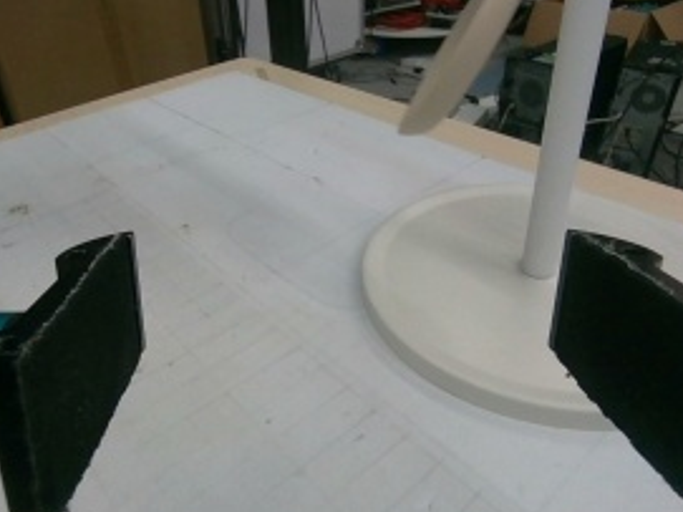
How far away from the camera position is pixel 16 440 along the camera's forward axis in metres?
0.061

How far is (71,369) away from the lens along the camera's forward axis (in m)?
0.071

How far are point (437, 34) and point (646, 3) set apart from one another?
944mm

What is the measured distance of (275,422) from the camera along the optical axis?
263 mm

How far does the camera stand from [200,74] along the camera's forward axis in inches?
28.58

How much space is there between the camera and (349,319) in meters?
0.321

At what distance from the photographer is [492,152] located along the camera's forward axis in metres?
0.494

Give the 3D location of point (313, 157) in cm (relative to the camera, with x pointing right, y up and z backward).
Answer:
(-2.6, 9.0, -49.7)

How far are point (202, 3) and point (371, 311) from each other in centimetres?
181.6

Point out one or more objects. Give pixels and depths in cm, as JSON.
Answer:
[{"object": "pole", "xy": [568, 92], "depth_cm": 27.1}]

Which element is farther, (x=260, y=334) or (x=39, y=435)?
(x=260, y=334)

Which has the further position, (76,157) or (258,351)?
(76,157)

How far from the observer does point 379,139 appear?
52.1cm

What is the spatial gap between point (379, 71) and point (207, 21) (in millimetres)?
1161

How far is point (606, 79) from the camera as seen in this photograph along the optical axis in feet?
5.539

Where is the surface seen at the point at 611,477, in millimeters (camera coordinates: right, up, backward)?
(111, -92, -241)

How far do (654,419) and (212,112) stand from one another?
22.90 inches

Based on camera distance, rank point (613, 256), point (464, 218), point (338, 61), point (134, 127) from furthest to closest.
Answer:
point (338, 61), point (134, 127), point (464, 218), point (613, 256)
